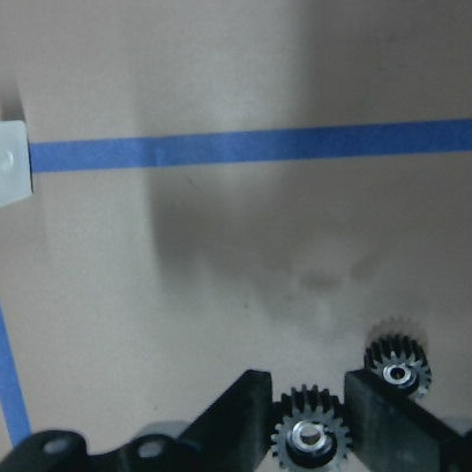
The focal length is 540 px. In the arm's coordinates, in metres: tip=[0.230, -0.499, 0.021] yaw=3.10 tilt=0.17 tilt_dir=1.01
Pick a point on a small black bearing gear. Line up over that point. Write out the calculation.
Small black bearing gear: at (313, 439)
Going straight down, the gripper lands at: (305, 389)
Offset right in the picture ≈ 0.002 m
Offset up in the picture ≈ -0.002 m
Picture right, in the arm's axes = (cos(yaw), sin(yaw)) = (cos(3.10), sin(3.10)) = (-0.999, 0.042)
Picture up, in the arm's axes = (-sin(yaw), cos(yaw)) = (-0.042, -0.999)
Move = offset right × picture right + offset up × picture up = 0.002 × (-0.999, 0.042) + (-0.002) × (-0.042, -0.999) = (-0.002, 0.002) m
New position = tip + move = (0.230, -0.499) + (-0.002, 0.002) = (0.228, -0.497) m
Length of the move = √((-0.002)² + 0.002²) = 0.003 m
Lined up before the move (within 0.02 m)? 0.003 < 0.02, so yes
